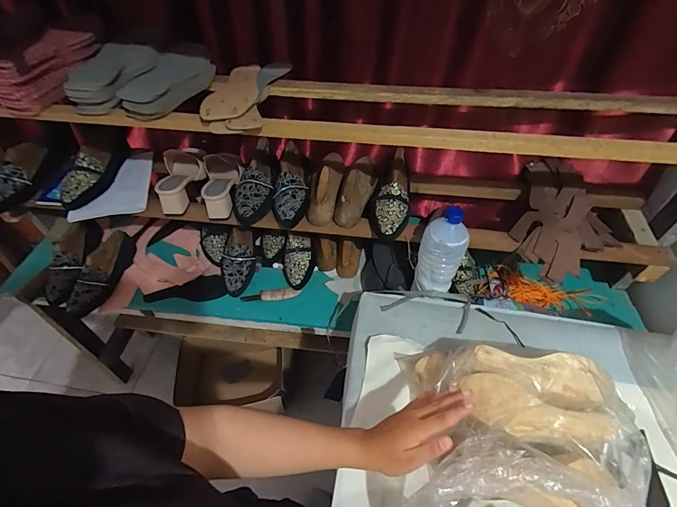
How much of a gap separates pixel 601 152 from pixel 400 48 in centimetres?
44.6

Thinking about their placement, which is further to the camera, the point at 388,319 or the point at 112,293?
the point at 112,293

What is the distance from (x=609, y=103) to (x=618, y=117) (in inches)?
6.11

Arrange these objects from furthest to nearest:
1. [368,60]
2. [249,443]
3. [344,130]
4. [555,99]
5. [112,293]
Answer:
1. [112,293]
2. [368,60]
3. [555,99]
4. [344,130]
5. [249,443]

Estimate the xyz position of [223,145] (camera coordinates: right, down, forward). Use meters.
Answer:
(-0.320, -0.299, 1.015)

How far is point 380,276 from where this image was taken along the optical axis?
0.916 meters

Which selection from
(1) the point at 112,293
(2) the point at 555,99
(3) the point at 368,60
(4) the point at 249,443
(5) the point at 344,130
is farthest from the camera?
(1) the point at 112,293

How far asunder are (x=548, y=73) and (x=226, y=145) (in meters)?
0.790

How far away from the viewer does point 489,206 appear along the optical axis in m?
0.977

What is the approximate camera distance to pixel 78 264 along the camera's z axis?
86.7 cm

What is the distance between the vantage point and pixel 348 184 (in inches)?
30.96

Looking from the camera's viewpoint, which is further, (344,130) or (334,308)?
(334,308)

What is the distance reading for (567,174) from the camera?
0.834 metres

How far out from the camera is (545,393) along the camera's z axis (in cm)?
50.6

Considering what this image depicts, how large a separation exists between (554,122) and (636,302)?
0.488 metres

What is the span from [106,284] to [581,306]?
1.120 meters

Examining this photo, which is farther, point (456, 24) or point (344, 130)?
point (456, 24)

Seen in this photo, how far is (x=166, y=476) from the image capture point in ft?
0.844

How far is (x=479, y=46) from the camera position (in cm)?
76.6

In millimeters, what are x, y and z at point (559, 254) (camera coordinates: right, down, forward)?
(448, 3, 740)

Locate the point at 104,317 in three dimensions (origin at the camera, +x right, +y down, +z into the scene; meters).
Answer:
(-0.947, 0.260, 1.477)

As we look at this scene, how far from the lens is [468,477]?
0.380 m

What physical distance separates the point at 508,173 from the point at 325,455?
766mm
